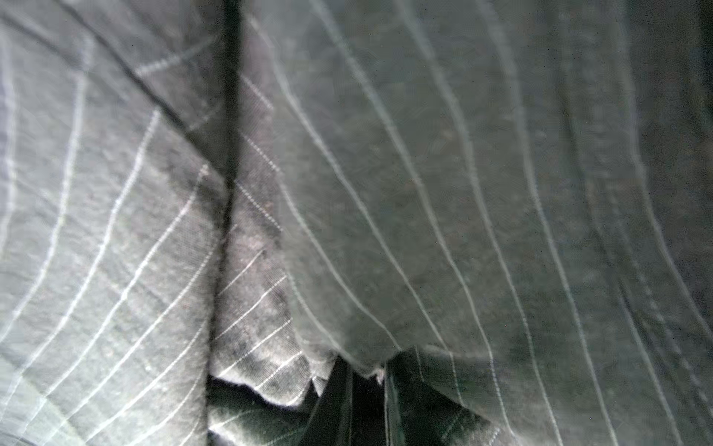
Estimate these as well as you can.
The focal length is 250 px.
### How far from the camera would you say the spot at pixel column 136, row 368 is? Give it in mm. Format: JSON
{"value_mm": 90}

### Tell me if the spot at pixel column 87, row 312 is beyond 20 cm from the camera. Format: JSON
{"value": false}

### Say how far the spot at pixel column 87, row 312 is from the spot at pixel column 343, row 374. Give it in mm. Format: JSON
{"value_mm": 84}

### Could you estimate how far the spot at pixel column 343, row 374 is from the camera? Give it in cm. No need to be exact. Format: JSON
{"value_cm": 8}

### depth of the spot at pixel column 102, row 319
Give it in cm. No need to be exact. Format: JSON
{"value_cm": 8}

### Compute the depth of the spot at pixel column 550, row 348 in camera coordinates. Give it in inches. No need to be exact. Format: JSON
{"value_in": 3}

